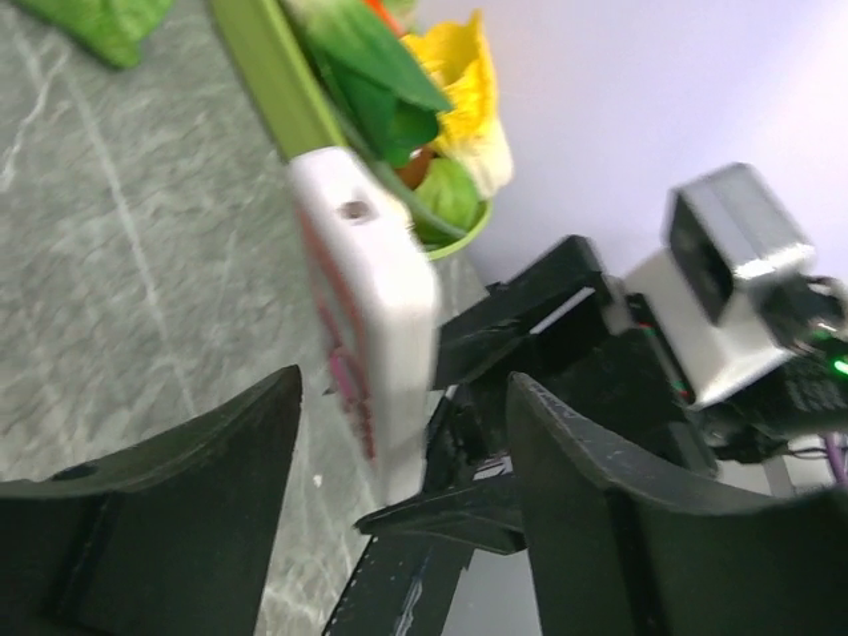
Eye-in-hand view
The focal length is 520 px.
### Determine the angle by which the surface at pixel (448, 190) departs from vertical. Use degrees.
~65°.

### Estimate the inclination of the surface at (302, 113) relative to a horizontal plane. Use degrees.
~71°.

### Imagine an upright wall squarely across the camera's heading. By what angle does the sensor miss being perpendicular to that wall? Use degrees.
~58°.

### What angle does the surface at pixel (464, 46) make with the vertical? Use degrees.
~13°.

